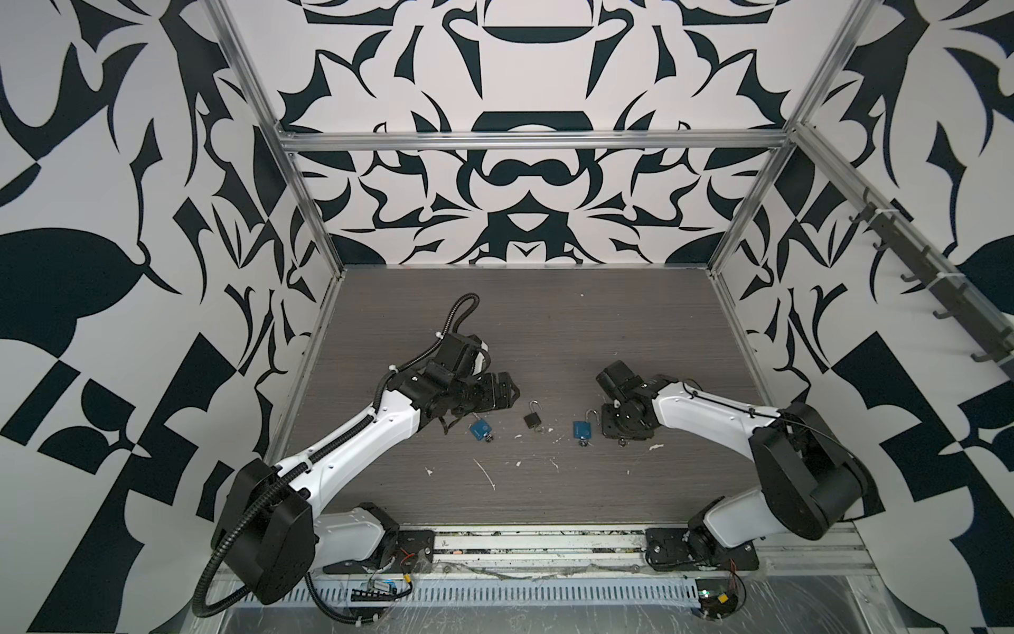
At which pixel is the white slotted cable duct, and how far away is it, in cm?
(631, 593), 72.1 cm
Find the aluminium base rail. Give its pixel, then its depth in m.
(842, 551), 0.771 m
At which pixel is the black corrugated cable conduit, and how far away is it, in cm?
(461, 298), 66.0 cm
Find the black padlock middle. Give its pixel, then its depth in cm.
(532, 419), 92.6 cm
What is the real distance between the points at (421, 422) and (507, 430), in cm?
37.5
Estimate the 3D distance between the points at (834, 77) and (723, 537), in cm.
93.0
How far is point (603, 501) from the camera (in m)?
0.82
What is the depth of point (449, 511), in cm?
80.6
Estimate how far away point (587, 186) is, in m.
1.08
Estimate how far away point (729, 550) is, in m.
0.63
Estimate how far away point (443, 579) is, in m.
0.73
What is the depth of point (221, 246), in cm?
79.7
